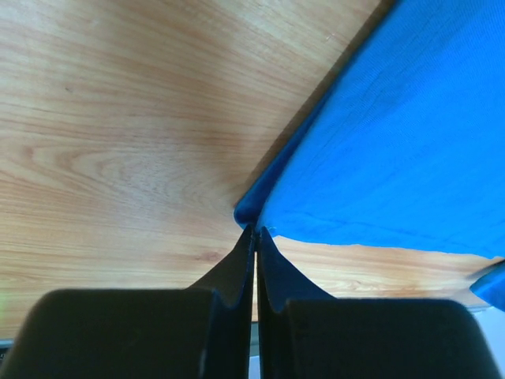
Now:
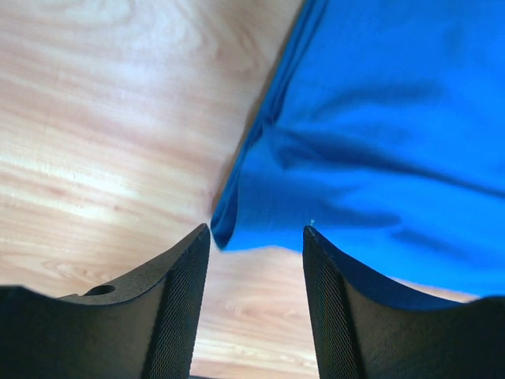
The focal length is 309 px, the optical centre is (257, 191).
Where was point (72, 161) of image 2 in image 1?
out of view
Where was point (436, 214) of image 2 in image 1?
out of view
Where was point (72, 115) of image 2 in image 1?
out of view
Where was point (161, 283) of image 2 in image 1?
on the gripper
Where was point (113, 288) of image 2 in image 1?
on the gripper
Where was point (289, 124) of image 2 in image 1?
moved
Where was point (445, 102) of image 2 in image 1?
out of view
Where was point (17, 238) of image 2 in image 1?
out of view
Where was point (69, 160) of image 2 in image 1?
out of view
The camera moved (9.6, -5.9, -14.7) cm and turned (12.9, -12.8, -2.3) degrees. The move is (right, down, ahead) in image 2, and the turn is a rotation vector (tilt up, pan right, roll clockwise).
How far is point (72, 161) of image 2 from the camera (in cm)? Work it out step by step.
Same point in image 1: out of view, so can't triangulate
Depth: about 19.1 cm
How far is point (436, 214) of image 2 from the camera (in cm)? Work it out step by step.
Same point in image 1: out of view, so can't triangulate
Depth: about 23.6 cm
